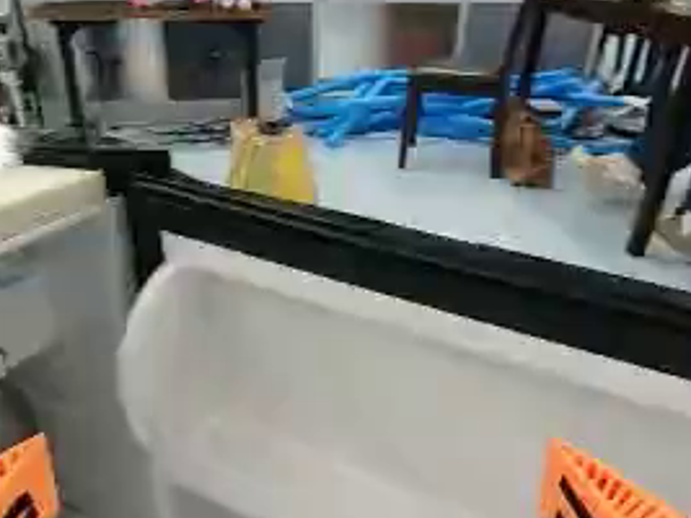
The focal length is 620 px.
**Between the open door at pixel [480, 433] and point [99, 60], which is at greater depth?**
Farther: point [99, 60]

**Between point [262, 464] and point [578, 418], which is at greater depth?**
Farther: point [262, 464]

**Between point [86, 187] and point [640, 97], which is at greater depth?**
Farther: point [640, 97]

